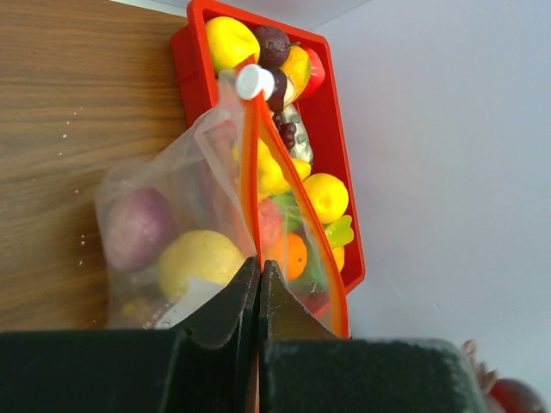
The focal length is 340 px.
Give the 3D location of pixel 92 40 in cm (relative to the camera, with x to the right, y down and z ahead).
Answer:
(-20.0, -17.9, 35.2)

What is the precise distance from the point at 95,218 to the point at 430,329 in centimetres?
63.9

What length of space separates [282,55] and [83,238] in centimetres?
32.3

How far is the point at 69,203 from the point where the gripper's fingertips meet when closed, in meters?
0.269

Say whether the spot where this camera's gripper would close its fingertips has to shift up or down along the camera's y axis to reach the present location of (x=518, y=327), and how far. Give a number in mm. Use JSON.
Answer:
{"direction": "down", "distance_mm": 180}

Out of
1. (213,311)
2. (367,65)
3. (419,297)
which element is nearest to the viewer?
(213,311)

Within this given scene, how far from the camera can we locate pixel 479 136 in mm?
540

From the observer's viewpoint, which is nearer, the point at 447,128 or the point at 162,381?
the point at 162,381

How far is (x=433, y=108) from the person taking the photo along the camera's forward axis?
571 mm

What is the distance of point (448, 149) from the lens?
572mm

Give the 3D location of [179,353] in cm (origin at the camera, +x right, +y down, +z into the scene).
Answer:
(-1.1, 1.5, 3.5)

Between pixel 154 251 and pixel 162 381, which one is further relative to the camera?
pixel 154 251

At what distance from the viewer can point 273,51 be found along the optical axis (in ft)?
1.406

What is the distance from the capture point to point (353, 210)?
0.611m

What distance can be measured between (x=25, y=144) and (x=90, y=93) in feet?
0.279

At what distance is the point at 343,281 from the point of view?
0.591 meters

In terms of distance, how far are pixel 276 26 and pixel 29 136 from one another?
333 millimetres

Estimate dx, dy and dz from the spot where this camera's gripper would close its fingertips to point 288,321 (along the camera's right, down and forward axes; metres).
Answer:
(0.010, 0.002, -0.068)

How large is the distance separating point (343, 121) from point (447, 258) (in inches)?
12.91

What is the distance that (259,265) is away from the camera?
132 mm

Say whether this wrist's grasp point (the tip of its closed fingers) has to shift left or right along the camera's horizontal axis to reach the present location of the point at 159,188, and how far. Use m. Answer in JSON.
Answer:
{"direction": "left", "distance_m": 0.072}

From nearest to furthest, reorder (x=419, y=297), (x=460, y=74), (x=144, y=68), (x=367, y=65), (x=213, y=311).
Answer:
(x=213, y=311) → (x=144, y=68) → (x=460, y=74) → (x=367, y=65) → (x=419, y=297)

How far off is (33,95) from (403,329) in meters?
0.729

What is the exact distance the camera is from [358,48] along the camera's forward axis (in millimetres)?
621

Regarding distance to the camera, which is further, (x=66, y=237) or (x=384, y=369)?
(x=66, y=237)

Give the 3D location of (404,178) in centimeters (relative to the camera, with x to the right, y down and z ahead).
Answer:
(23.2, -5.8, 62.9)

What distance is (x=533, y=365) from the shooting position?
0.576 metres
